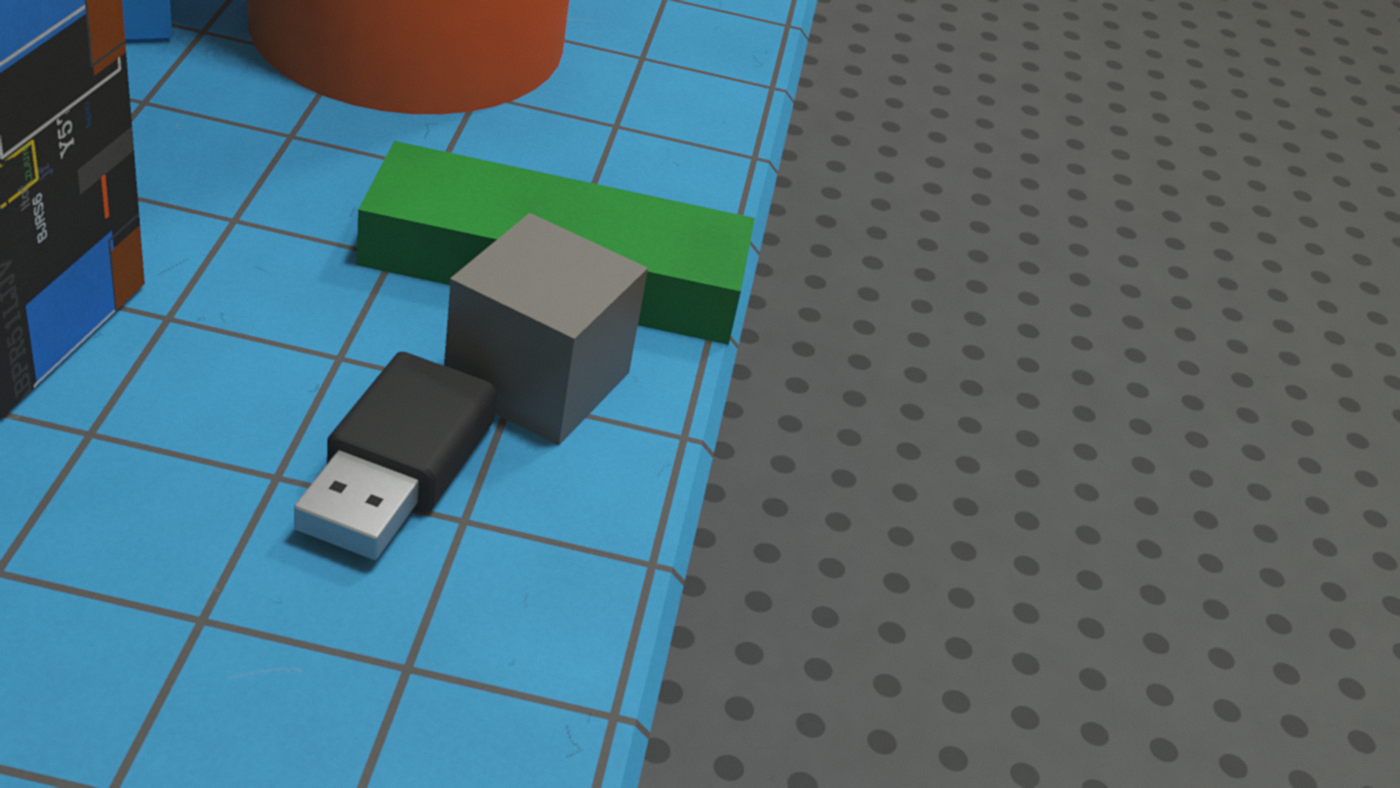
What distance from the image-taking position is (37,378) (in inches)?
8.86

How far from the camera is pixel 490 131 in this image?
11.49 inches

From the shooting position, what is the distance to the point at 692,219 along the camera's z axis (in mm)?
263

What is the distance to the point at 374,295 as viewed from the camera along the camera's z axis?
253 mm

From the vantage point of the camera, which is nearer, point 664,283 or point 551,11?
point 664,283

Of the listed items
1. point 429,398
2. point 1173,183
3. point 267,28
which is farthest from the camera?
point 1173,183

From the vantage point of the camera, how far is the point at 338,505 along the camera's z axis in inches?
8.27

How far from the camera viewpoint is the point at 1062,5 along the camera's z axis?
225.4cm

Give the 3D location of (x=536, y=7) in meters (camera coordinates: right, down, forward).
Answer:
(-0.029, -0.069, 0.291)

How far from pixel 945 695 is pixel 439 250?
110.4 cm

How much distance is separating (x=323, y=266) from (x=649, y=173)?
0.209ft

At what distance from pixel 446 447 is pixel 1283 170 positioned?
196.7 cm

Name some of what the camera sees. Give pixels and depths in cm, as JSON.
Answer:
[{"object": "plug", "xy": [395, 453], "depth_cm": 21.6}]

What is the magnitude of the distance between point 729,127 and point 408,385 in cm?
10.4

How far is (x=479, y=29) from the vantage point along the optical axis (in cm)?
28.5

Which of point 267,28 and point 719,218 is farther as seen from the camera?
point 267,28

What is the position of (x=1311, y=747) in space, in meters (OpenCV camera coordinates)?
(0.497, 0.288, 1.320)

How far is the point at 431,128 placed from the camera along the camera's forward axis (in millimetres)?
290
